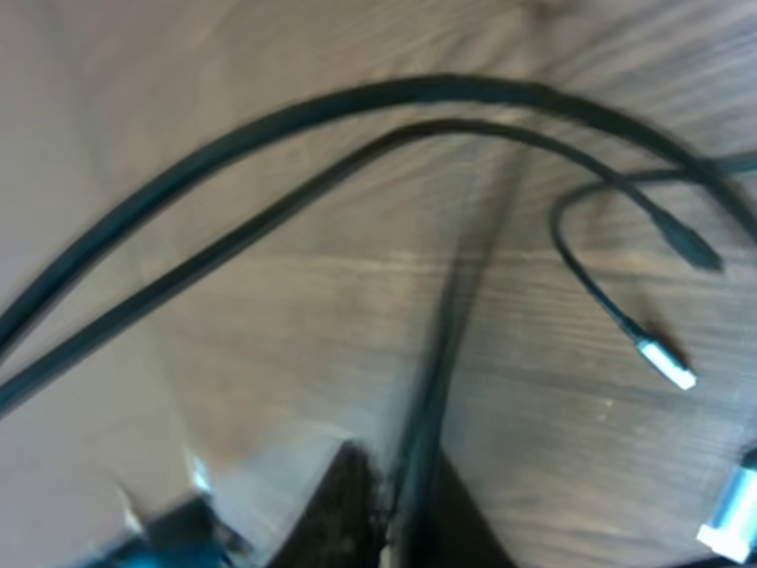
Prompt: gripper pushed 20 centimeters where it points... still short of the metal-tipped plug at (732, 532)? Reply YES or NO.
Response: NO

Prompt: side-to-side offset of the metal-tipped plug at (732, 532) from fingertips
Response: Around 156 millimeters right.

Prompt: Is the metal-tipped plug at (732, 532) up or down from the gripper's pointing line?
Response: Move the gripper down.

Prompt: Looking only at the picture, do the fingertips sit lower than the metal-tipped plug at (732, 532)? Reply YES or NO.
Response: NO.

